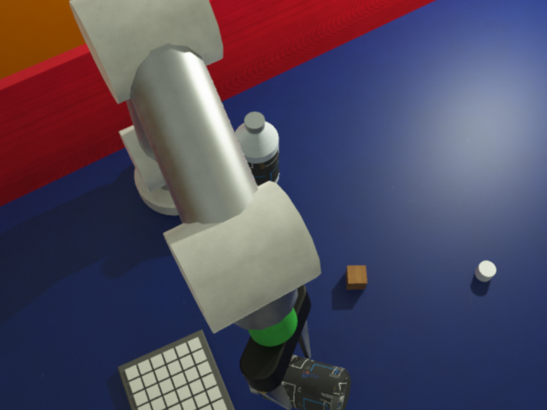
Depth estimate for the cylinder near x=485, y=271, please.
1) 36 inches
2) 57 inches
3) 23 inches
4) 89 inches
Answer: 1
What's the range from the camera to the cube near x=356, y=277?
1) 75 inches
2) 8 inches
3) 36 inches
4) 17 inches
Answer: 3
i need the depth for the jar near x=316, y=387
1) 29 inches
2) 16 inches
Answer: 1
